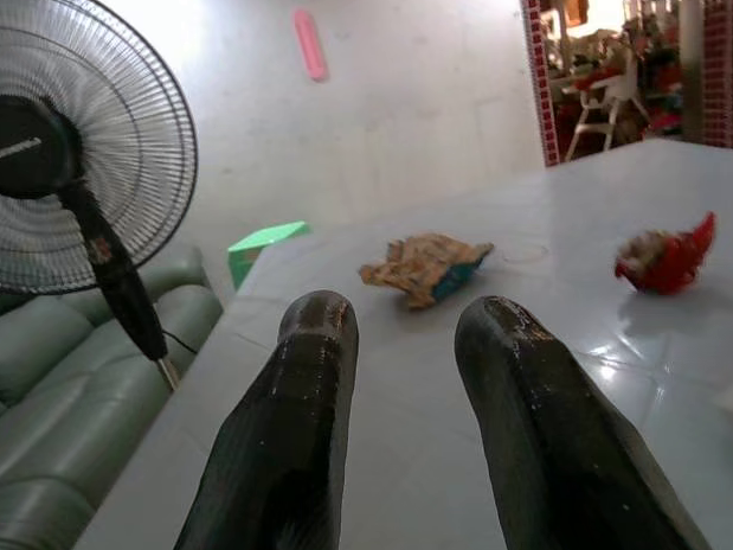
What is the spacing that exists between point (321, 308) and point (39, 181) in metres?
0.704

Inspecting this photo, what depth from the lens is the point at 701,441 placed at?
247 millimetres

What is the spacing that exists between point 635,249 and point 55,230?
80.4cm

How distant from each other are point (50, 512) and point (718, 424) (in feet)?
3.642

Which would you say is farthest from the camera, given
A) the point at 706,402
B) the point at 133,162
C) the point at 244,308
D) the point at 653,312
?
the point at 133,162

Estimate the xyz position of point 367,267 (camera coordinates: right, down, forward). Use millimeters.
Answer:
(1, -8, 498)

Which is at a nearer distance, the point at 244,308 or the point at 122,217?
the point at 244,308

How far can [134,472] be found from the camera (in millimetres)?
368

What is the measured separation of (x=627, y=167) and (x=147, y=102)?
772 mm

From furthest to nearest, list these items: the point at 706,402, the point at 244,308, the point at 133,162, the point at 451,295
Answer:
the point at 133,162 → the point at 244,308 → the point at 451,295 → the point at 706,402

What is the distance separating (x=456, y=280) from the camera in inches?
19.61

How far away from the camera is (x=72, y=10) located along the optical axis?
0.679m

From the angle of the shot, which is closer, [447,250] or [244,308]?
[447,250]

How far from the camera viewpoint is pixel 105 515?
33.2 cm

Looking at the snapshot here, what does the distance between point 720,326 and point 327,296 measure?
1.127ft

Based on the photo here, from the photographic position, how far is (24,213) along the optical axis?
2.342ft

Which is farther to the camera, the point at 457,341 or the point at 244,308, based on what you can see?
the point at 244,308

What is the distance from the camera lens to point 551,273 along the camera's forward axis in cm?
48.5

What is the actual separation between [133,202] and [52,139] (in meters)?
0.164

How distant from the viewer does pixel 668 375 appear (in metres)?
0.299

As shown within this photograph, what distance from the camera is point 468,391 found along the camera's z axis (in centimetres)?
10.3

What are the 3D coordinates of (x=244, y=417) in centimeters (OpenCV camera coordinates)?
(-1.6, 1.9, 6.4)

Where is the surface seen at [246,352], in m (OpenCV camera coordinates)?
(-0.127, 0.082, 0.511)
